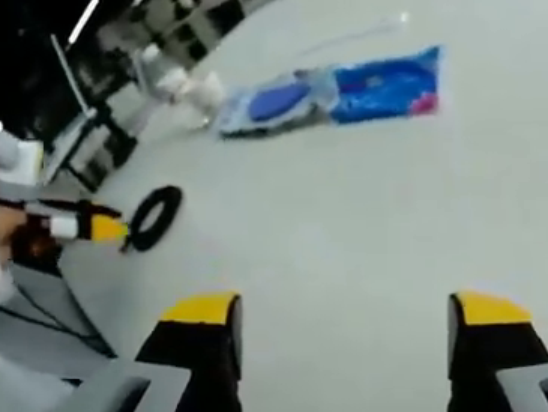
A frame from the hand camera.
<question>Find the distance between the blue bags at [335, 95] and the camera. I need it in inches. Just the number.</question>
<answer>13.7</answer>
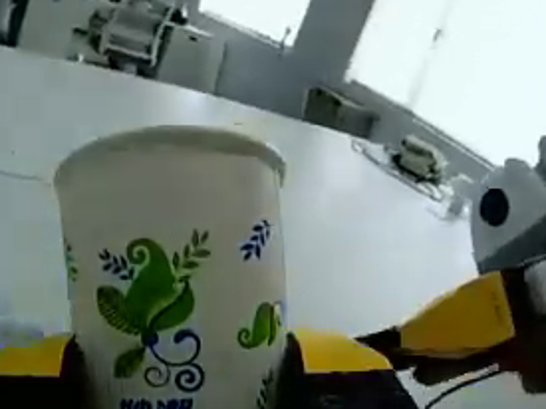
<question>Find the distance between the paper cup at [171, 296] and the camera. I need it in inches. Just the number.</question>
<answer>3.3</answer>
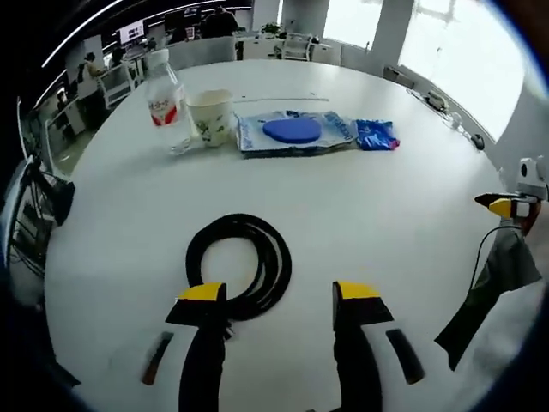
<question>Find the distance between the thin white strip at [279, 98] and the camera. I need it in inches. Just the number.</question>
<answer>15.9</answer>
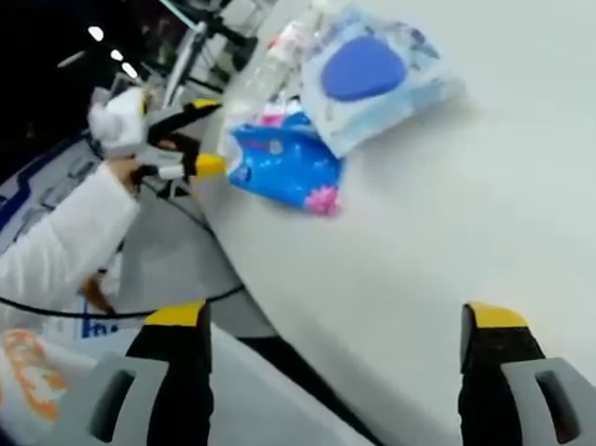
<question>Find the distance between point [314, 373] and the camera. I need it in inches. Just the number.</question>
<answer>8.3</answer>
